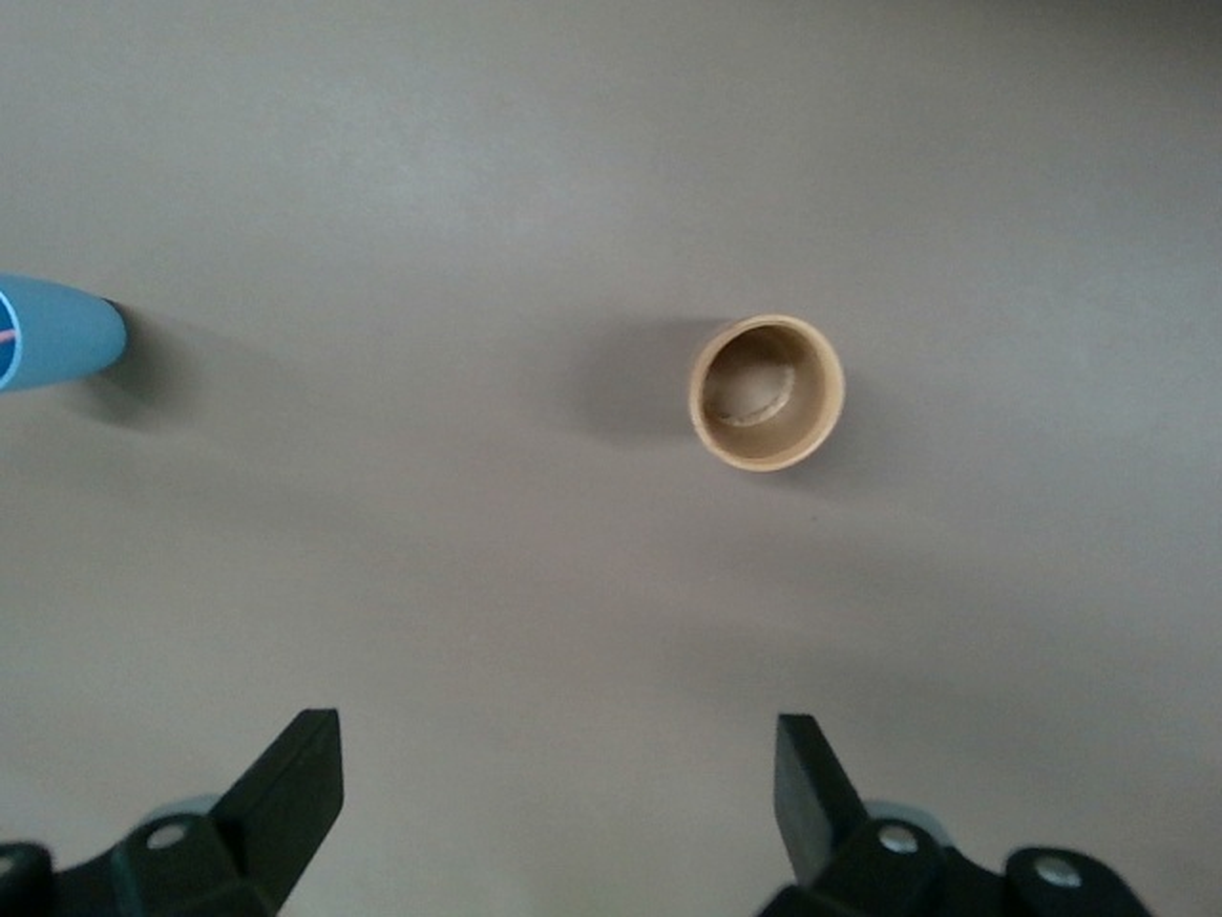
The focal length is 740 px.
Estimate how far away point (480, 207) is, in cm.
51.0
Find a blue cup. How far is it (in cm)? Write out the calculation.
Location: (62, 333)
Opposite edges: (63, 285), (63, 381)
Size in pixels = 381 - 285 = 96 px
True size ≈ 6.5 cm
Depth = focal length * true size / size in pixels = 740 * 6.5 / 96 = 50.1 cm
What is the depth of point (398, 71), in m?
0.50
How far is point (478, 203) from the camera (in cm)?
51.0
